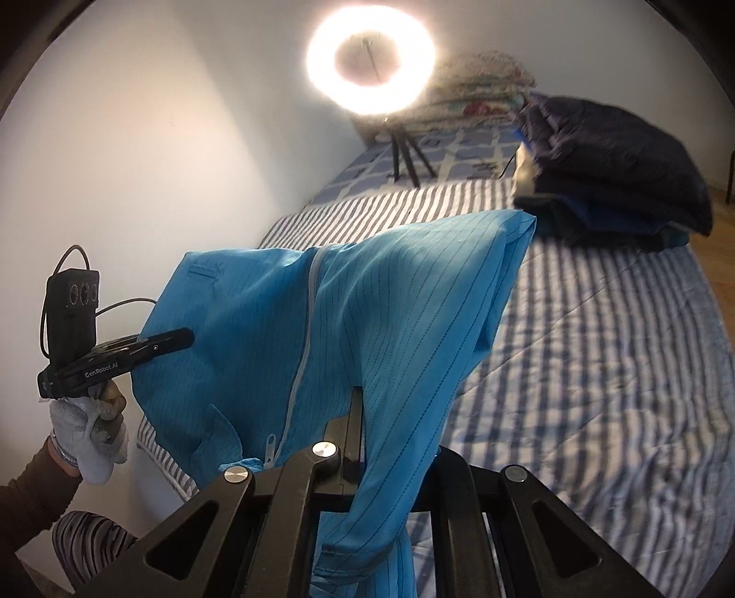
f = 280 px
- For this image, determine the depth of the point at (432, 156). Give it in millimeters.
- 777 mm from the camera.
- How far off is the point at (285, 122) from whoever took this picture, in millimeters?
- Its depth is about 841 mm.
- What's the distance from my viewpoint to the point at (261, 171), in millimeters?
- It's roughly 784 mm from the lens.
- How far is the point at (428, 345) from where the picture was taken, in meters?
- Depth: 0.080 m.
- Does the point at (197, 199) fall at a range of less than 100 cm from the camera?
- Yep.
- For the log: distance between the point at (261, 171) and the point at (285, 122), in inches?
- roughly 10.6 in
